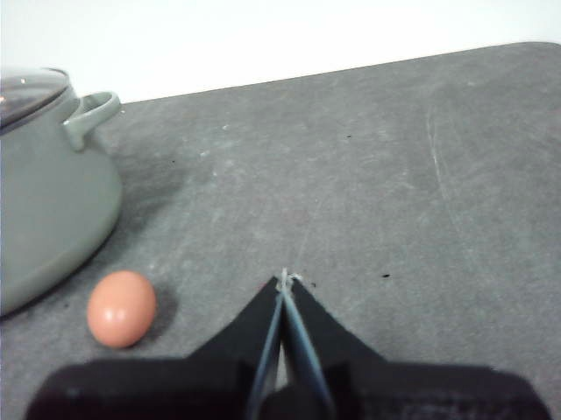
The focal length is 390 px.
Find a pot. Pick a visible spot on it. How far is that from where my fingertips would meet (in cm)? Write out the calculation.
Where the fingertips would meet: at (287, 284), depth ~ 13.4 cm
Pot: at (53, 201), depth ~ 29.7 cm
Ahead = object depth - fingertip depth = 29.7 - 13.4 = 16.3 cm
Right of the fingertips ~ -17.5 cm
Down from the fingertips ~ -3.1 cm
Straight-line distance = sqrt(ahead**2 + right**2 + down**2) = sqrt(16.3**2 + (-17.5)**2 + (-3.1)**2) = 24.1 cm
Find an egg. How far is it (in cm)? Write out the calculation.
Pixel: (121, 308)
Edge pixels: (121, 270), (121, 347)
Size in pixels = 347 - 270 = 77 px
Real size ~ 5.3 cm
Depth = focal length * real size / size in pixels = 390 * 5.3 / 77 = 26.8 cm
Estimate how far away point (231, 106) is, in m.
0.65
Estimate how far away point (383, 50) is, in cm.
71.2
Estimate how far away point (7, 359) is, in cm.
27.7
